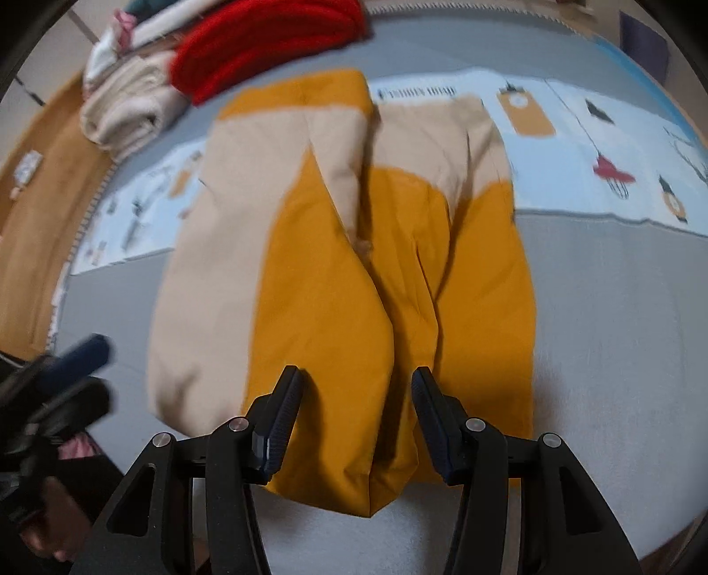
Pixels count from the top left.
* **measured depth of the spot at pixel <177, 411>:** 0.165 m.
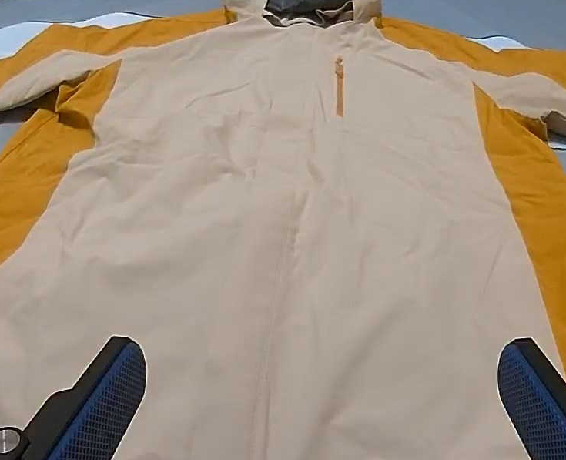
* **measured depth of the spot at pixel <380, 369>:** 0.283 m.
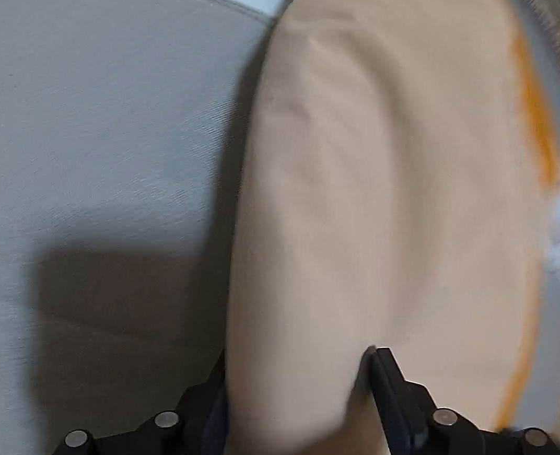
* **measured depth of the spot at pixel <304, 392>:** 0.102 m.
